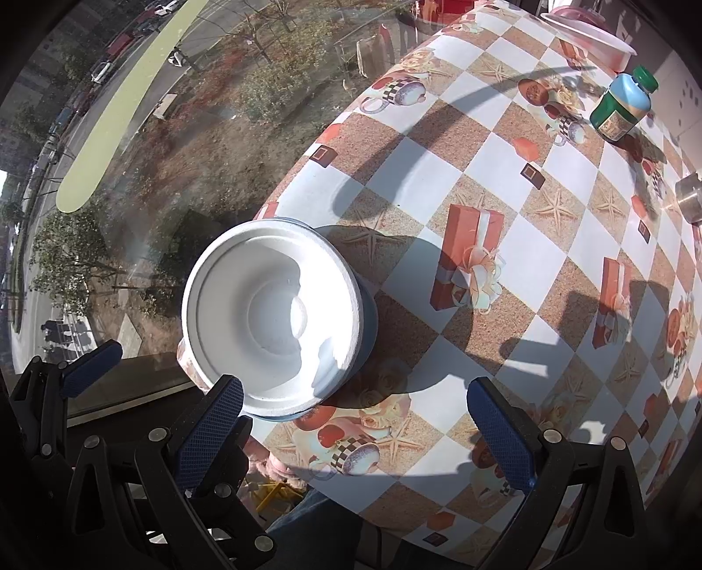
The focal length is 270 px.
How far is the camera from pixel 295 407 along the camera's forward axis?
14.4cm

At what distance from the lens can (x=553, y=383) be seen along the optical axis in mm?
162

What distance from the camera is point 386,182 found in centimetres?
19.5

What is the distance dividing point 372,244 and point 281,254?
0.067 meters

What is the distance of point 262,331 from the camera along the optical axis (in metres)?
0.185

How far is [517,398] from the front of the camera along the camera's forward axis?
168 millimetres

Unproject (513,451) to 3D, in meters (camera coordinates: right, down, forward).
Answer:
(0.050, 0.049, 0.063)

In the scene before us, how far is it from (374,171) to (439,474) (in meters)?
0.251

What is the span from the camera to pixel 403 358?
187 mm

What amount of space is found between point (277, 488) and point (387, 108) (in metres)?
0.791

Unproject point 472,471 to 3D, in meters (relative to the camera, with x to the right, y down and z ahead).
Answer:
(0.097, 0.143, 0.171)

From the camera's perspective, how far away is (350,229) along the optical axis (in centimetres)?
19.8

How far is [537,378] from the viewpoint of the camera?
16.6 cm

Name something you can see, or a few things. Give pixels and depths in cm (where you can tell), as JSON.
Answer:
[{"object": "blue bowl", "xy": [366, 324]}, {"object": "counter", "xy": [504, 210], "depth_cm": 17.7}, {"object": "shallow pink-and-white dish", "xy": [588, 39]}, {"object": "white bowl", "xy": [272, 316], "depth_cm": 18.4}, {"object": "green bottle", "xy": [620, 109]}]

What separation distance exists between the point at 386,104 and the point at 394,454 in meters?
0.300
